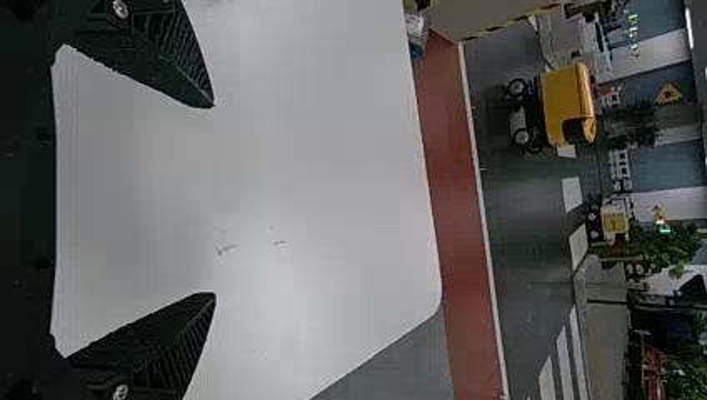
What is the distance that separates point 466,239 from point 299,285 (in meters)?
2.450

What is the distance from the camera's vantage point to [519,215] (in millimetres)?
3794

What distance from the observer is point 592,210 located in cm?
782.0

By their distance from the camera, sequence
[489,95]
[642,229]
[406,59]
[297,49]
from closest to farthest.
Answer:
[297,49] < [406,59] < [489,95] < [642,229]

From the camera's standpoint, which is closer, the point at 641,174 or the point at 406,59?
the point at 406,59

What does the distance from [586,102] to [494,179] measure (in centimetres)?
119.1

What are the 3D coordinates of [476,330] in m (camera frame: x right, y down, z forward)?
(0.837, 0.947, 2.576)

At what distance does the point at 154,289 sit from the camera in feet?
0.742

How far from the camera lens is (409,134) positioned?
492 millimetres

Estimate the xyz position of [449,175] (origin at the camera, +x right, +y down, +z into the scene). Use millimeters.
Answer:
(624, -157, 2500)

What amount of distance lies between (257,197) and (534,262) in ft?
14.327

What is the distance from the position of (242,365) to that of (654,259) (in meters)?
8.930

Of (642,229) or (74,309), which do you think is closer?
(74,309)

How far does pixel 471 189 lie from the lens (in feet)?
9.174

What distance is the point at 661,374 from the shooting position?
29.475 ft

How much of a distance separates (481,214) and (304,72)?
274.7cm

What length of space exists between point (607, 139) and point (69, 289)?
14.826 metres

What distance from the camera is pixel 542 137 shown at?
3.746 meters

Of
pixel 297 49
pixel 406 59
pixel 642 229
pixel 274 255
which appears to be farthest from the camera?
pixel 642 229

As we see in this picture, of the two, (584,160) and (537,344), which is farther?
(584,160)

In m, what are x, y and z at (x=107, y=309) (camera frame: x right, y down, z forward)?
(-0.145, 0.064, 0.206)

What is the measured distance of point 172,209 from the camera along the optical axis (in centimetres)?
24.1

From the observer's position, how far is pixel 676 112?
10941 mm
